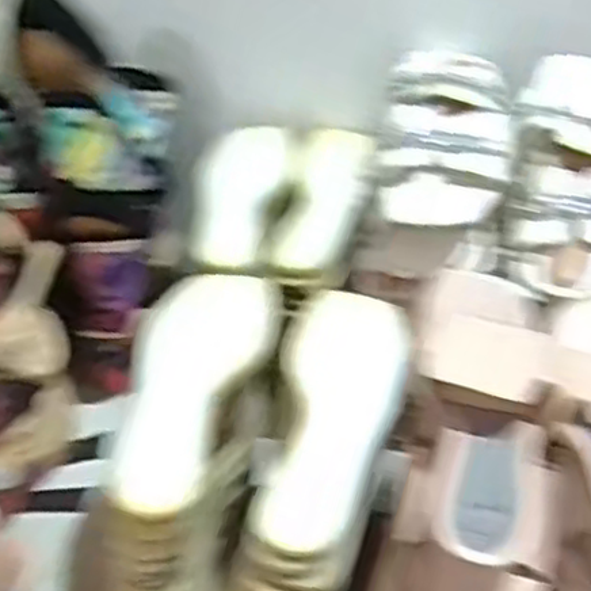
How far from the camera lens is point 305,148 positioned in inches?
36.68

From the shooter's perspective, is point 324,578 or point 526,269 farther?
point 526,269

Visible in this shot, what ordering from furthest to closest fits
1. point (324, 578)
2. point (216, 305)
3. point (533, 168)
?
1. point (533, 168)
2. point (216, 305)
3. point (324, 578)

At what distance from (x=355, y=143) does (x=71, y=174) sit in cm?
30.1

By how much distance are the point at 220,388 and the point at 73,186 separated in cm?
27.5

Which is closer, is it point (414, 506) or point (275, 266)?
point (414, 506)

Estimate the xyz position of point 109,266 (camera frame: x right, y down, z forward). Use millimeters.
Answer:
(-170, -25, 832)

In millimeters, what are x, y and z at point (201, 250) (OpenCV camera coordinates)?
(-81, -37, 787)

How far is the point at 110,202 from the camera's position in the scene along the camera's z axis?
0.849m

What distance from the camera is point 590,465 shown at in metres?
0.540

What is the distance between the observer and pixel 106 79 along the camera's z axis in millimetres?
840

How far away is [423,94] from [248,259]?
20.4 centimetres

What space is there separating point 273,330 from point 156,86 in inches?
13.21

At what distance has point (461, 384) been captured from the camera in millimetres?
553

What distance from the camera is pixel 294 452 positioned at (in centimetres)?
58.0

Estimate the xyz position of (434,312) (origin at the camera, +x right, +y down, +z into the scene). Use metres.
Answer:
(0.098, 0.013, 0.637)

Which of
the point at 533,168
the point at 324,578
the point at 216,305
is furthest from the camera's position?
the point at 533,168

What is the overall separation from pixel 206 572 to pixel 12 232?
32.2cm

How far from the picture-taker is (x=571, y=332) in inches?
24.76

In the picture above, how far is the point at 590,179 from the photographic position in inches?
29.08

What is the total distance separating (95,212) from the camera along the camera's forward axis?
83.7cm

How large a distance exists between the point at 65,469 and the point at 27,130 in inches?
12.01
